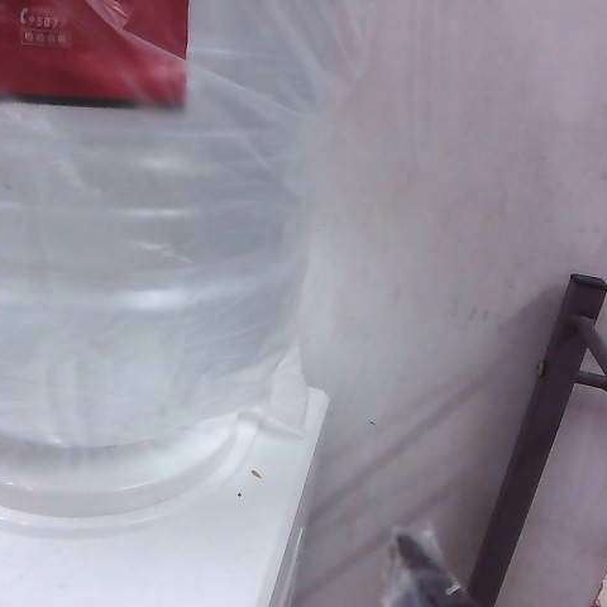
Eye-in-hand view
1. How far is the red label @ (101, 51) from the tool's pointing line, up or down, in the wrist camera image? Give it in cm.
Up 5.2 centimeters
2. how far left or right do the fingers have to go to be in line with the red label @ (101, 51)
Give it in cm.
Left 3.5 centimeters
